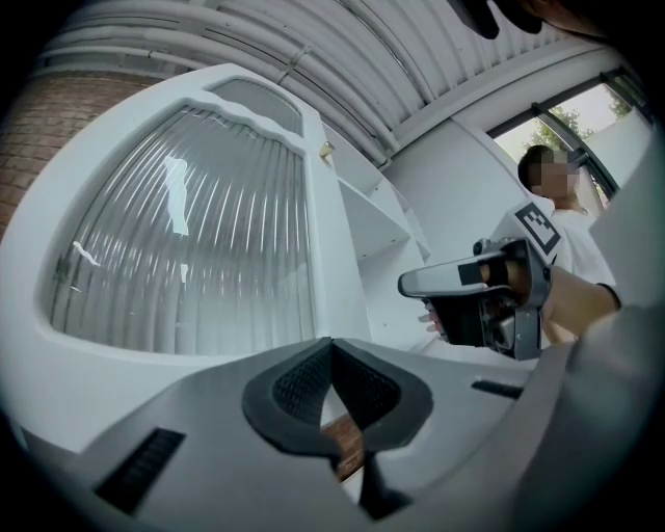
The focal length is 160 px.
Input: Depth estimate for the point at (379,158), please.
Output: Close to 112.3 centimetres.
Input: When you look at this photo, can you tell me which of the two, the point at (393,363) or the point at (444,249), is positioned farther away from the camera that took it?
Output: The point at (444,249) is more distant.
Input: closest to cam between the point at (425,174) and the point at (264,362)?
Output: That would be the point at (264,362).
